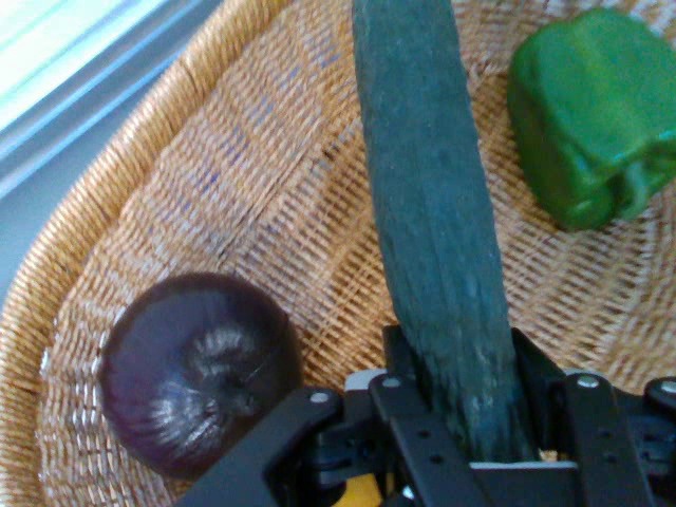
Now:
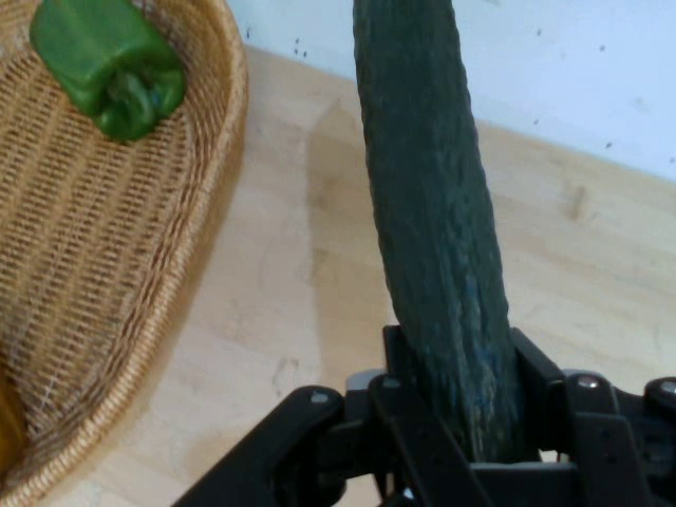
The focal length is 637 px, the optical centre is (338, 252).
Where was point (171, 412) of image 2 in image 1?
out of view
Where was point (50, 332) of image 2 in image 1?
hidden
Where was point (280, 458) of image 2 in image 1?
on the gripper
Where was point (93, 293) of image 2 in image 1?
hidden
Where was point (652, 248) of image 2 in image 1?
out of view
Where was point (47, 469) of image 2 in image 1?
out of view
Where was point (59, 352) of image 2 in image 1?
hidden
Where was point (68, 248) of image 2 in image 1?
hidden
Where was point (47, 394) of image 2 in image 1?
out of view
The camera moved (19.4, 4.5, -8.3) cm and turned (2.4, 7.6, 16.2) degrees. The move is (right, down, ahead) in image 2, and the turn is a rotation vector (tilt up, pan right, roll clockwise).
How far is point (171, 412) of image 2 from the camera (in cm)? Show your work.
Same point in image 1: out of view, so can't triangulate
Depth ≈ 34.7 cm
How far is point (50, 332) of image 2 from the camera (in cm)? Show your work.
Same point in image 1: hidden, so can't triangulate
Depth ≈ 36.4 cm
